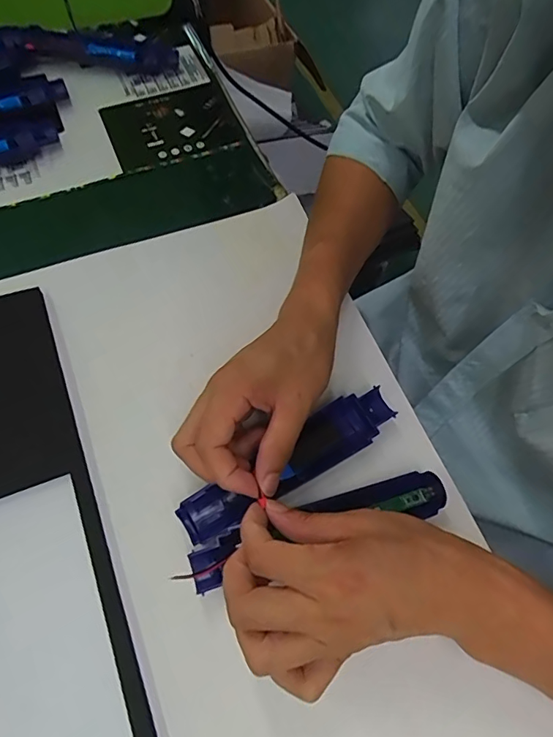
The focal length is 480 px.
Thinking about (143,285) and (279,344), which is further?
(143,285)

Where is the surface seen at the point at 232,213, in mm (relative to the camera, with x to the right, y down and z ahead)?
(-43, -150, 463)

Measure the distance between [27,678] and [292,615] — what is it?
0.610 ft

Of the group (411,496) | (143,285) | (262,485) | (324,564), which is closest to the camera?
(324,564)

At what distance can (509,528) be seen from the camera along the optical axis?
42.1 cm

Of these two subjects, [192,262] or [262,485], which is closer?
[262,485]

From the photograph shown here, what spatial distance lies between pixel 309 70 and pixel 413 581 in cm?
145.2

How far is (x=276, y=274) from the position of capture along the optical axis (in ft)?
1.48

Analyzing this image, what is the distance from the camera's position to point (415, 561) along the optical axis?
246mm

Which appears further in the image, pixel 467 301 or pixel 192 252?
pixel 192 252

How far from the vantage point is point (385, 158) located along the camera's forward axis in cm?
39.6

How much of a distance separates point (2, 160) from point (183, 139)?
18.1cm

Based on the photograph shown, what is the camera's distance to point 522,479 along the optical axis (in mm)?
403

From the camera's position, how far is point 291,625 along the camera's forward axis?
0.24 m

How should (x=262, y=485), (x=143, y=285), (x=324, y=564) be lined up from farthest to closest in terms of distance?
(x=143, y=285)
(x=262, y=485)
(x=324, y=564)

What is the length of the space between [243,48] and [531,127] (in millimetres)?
1279

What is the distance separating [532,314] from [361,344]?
0.13 m

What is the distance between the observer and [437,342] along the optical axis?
0.42m

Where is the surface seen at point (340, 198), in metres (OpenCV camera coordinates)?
(0.053, -0.141, 0.394)

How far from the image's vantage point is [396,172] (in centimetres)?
40.7

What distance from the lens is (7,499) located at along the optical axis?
331 millimetres

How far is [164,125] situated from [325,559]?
47.7cm

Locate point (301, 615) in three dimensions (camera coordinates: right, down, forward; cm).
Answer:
(1.2, 12.4, 23.9)
